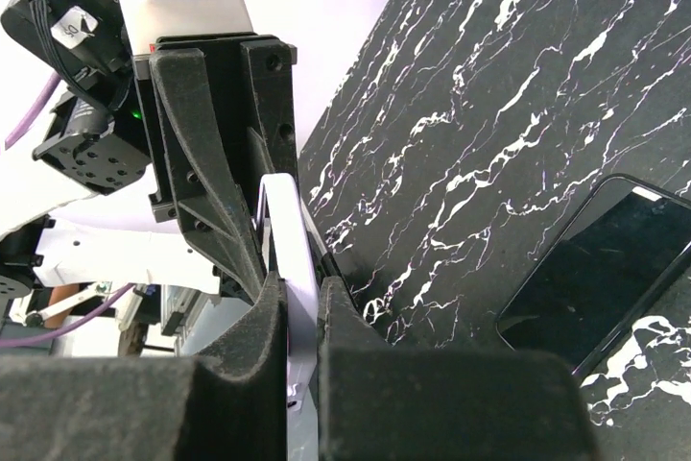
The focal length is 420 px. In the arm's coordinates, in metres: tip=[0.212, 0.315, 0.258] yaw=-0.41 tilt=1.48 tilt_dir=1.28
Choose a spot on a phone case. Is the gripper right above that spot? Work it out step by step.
Phone case: pixel (609, 343)
Where the gripper would land: (612, 371)
Error right in the image ≈ 0.008 m
Error up in the image ≈ 0.015 m
Image right, in the arm's axes = (cos(yaw), sin(yaw)) = (cos(-0.41), sin(-0.41)) = (0.917, -0.399)
Image up, in the arm's axes = (-sin(yaw), cos(yaw)) = (0.399, 0.917)
Move = error right · image right + error up · image up = 0.008 · (0.917, -0.399) + 0.015 · (0.399, 0.917) = (0.013, 0.011) m
Target = tip + move = (0.212, 0.315) + (0.013, 0.011) = (0.225, 0.326) m
Distance to move = √(0.013² + 0.011²) = 0.017 m
Lined up (within 0.02 m)? 0.017 < 0.02, so yes
